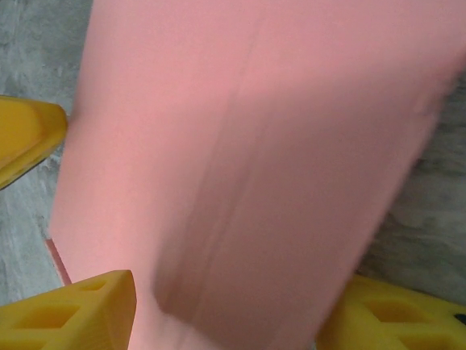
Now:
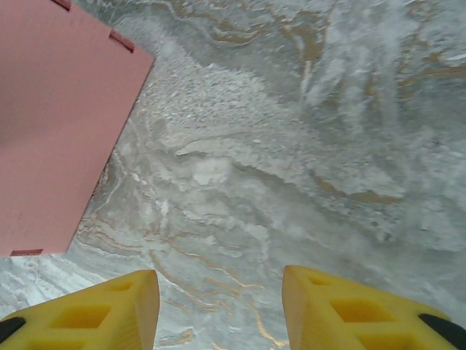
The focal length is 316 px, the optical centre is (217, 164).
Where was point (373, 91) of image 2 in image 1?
out of view
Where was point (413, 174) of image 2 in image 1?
out of view
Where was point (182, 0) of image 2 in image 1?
out of view
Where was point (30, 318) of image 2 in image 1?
on the gripper
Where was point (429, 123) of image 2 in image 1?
out of view
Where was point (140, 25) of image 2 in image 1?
out of view
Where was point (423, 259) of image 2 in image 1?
out of view
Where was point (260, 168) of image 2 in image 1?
out of view
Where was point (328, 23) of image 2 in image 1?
out of view
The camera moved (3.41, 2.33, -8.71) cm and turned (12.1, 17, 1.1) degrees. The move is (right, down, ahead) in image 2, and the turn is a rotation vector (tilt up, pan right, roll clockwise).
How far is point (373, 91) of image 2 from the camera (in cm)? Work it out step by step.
Same point in image 1: out of view, so can't triangulate
Depth by eye ≈ 14.3 cm
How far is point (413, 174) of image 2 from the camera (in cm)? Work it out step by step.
Same point in image 1: out of view, so can't triangulate
Depth by eye ≈ 12.9 cm
